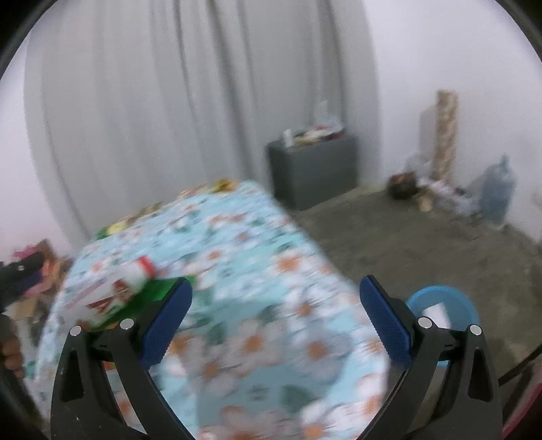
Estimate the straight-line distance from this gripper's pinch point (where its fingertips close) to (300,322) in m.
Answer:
0.08

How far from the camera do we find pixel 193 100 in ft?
3.07

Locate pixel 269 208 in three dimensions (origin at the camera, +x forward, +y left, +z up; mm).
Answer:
(385, 10, 28)

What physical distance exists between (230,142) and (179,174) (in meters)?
0.34

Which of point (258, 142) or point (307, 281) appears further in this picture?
point (258, 142)

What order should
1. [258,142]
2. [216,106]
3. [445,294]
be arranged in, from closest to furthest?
[445,294]
[216,106]
[258,142]

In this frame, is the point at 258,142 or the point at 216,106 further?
the point at 258,142

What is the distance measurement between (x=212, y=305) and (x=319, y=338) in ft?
0.39

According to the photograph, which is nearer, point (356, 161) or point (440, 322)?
point (440, 322)

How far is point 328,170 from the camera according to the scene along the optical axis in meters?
1.24

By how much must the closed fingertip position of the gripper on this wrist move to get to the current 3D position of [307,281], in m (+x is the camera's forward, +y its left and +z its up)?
(0.095, -0.035, -0.027)

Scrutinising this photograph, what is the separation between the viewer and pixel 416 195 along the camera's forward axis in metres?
1.16

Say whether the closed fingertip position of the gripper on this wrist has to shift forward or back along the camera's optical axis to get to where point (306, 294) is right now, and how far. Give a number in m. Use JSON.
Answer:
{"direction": "forward", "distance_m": 0.079}

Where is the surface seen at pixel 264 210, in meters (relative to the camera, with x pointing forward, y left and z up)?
(0.375, 0.020, 0.023)

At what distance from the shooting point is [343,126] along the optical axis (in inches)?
54.26

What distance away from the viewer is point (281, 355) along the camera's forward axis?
154 millimetres

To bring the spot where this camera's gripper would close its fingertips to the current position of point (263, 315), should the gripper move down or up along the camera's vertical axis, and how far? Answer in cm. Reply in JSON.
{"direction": "down", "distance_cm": 5.3}

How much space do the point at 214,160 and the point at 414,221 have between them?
120.8cm

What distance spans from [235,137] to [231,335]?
114.5cm

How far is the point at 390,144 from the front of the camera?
1.23 meters

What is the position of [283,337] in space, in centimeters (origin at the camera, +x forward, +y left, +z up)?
(16.9, -0.7, -10.2)

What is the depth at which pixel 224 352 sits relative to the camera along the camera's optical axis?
16.2 cm

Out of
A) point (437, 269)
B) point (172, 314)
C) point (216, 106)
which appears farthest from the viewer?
point (216, 106)

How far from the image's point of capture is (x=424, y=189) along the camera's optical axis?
3.672ft

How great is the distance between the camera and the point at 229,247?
0.29 meters

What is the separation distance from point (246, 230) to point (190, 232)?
102 millimetres

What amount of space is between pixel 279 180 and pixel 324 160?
296 mm
